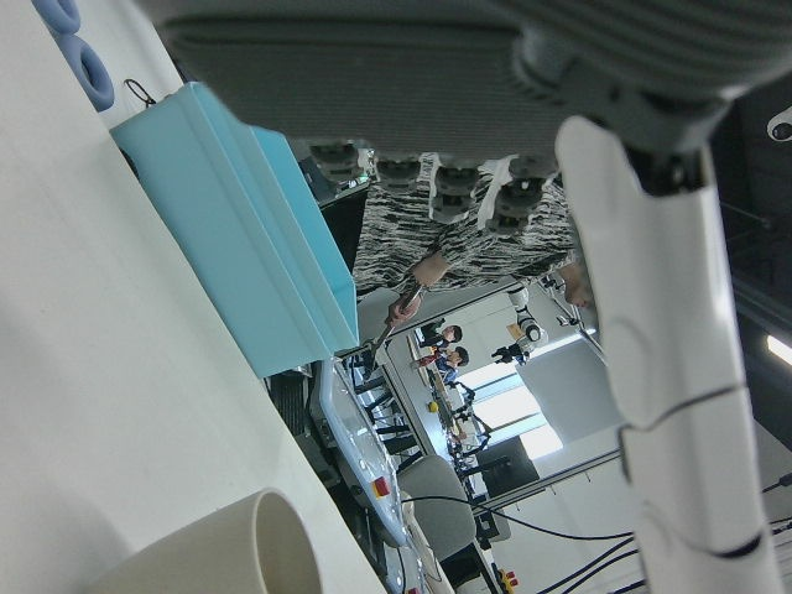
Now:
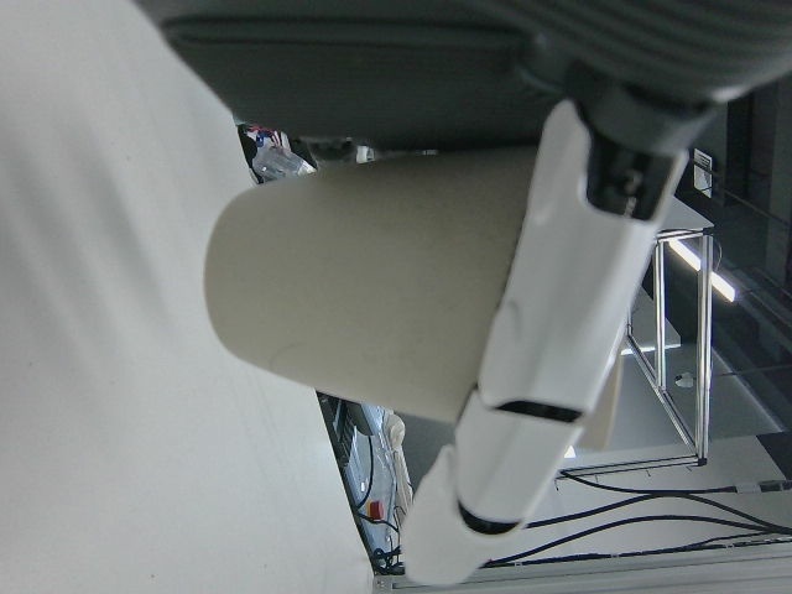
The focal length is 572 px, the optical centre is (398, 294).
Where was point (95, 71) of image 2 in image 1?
[201, 442]
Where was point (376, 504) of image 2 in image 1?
[413, 590]
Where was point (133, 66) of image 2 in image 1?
[211, 414]
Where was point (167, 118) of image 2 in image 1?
[233, 428]
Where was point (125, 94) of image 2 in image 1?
[215, 440]
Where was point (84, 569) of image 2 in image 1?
out of view
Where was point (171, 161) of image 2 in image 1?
[244, 459]
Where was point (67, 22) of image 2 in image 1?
[183, 427]
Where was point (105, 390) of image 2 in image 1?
out of view
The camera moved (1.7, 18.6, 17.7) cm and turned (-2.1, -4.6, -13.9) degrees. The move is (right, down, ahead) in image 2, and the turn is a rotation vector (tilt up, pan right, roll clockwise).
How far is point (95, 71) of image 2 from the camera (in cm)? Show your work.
In image 1: (201, 442)
Lens distortion: small
With the camera's turn undone = (201, 442) rotated by (2.1, 4.6, 13.9) degrees = (226, 372)
Disparity in y = 372 - 71 = 301 px
Pixels from centre = 372 - 294 = 78 px
Depth = (focal length × move down - pixels from centre × move ahead) / disparity = (572 × 18.6 - 78 × 17.7) / 301 = (10639.2 - 1380.6) / 301 = 9258.6 / 301 = 30.8 cm
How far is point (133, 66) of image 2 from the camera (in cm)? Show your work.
In image 1: (211, 414)
Lens distortion: small
With the camera's turn undone = (211, 414) rotated by (2.1, 4.6, 13.9) degrees = (241, 348)
Disparity in y = 348 - 66 = 282 px
Pixels from centre = 348 - 294 = 54 px
Depth = (focal length × move down - pixels from centre × move ahead) / disparity = (572 × 18.6 - 54 × 17.7) / 282 = (10639.2 - 955.8) / 282 = 9683.4 / 282 = 34.3 cm
